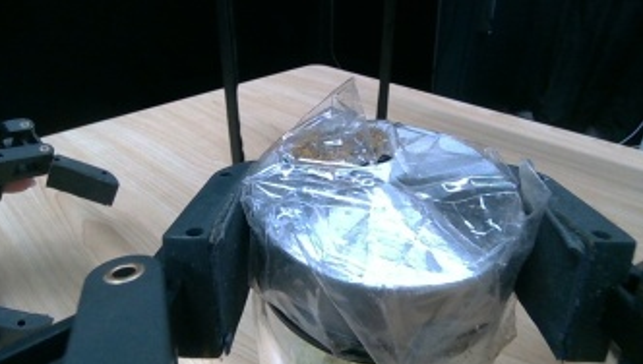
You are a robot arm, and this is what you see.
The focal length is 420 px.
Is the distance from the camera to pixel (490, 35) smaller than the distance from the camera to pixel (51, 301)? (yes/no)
no
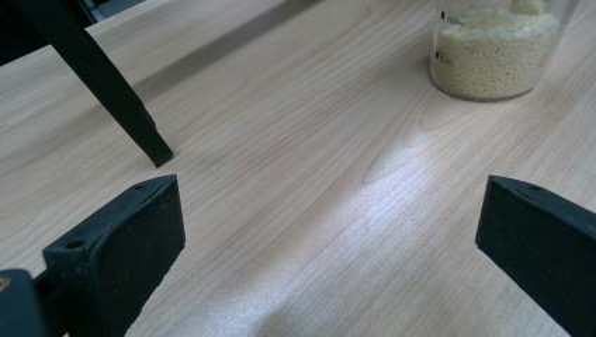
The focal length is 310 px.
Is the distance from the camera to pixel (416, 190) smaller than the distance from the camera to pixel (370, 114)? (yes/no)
yes
